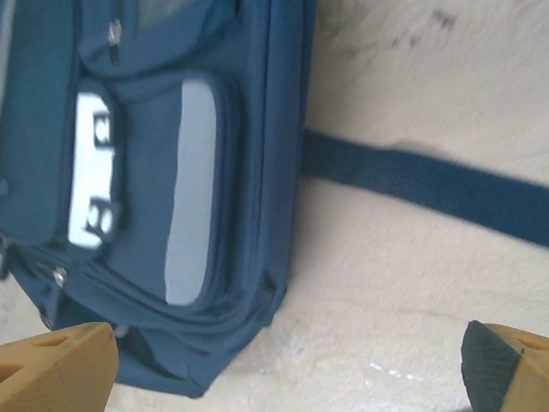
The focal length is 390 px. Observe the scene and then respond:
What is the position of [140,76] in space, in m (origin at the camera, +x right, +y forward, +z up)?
(-0.082, 0.240, 0.079)

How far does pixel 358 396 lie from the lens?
8.04 inches

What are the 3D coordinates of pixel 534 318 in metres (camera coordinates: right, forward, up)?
(0.107, 0.158, -0.047)

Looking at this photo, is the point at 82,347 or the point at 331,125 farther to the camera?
the point at 331,125

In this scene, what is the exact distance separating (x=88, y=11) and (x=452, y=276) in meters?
0.287

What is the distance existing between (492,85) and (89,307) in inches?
11.30

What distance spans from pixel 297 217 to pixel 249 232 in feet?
0.186

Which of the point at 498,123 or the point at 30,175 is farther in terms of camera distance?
the point at 30,175

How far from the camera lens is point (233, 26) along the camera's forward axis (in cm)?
18.7

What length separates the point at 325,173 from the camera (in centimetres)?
21.9

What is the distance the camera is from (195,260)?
0.187 meters

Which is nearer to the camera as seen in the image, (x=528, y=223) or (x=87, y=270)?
(x=528, y=223)

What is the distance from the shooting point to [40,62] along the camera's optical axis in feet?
0.997

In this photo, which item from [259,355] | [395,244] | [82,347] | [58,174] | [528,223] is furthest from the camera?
[58,174]

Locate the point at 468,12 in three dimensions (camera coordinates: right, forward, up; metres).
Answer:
(0.090, 0.176, 0.090)

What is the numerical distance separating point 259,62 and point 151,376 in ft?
0.640

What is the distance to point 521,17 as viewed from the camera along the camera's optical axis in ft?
0.535

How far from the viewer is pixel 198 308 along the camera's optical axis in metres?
0.189

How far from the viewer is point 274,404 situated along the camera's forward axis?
9.35 inches

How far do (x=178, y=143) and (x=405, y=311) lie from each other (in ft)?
0.464

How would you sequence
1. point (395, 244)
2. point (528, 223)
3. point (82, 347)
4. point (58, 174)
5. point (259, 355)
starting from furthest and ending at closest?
point (58, 174) > point (259, 355) > point (395, 244) > point (528, 223) > point (82, 347)

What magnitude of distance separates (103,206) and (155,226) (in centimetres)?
6.5

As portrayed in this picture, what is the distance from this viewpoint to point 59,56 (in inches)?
11.54
